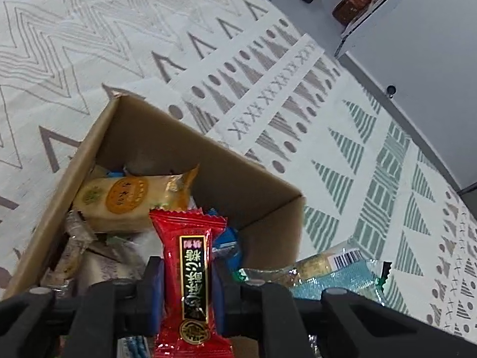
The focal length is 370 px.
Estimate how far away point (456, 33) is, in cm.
113.2
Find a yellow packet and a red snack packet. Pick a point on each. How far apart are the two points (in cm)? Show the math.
Yellow packet: pixel (110, 203), depth ≈ 24.4 cm
Red snack packet: pixel (187, 338), depth ≈ 13.3 cm
Offset in the image plane ≈ 6.8 cm
Depth offset = 24.4 − 13.3 = 11.1 cm
Distance = √(offset in the image plane² + depth offset²) = √(6.8² + 11.1²) = 13.0 cm
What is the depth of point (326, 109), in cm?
52.2
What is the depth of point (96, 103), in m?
0.345
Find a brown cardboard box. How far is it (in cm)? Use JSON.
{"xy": [135, 135], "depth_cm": 26.3}
